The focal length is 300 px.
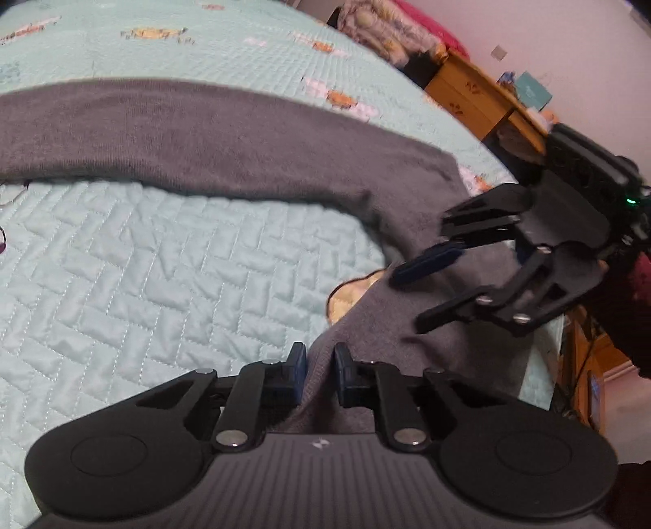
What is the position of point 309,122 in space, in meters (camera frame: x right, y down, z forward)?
(-0.012, -0.176, 0.316)

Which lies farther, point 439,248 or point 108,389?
point 439,248

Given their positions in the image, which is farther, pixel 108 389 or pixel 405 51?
pixel 405 51

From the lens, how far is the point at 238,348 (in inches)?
6.12

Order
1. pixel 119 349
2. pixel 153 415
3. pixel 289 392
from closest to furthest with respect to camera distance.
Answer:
pixel 153 415 → pixel 289 392 → pixel 119 349

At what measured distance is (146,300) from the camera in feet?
0.478

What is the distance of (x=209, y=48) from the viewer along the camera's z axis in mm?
370

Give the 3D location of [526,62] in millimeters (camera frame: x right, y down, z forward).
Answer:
(1287, -1332, 1192)

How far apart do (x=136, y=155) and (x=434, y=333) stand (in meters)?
0.258

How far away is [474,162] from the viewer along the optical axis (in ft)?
1.937

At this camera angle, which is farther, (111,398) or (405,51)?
(405,51)

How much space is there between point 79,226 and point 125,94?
164 millimetres

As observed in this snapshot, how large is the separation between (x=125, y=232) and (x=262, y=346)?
0.110m

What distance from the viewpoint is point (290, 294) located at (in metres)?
0.190

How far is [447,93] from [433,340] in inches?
60.15

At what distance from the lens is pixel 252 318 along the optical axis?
6.65 inches

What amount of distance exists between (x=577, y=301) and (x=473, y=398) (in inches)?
5.11

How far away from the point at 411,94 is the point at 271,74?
0.500 m

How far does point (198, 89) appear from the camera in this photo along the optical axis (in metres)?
0.261

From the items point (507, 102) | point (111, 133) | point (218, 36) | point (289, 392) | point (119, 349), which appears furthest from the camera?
point (507, 102)

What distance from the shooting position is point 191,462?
0.047 metres

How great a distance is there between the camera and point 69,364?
0.353ft

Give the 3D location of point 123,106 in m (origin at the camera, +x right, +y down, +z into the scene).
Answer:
(-0.180, -0.155, 0.201)
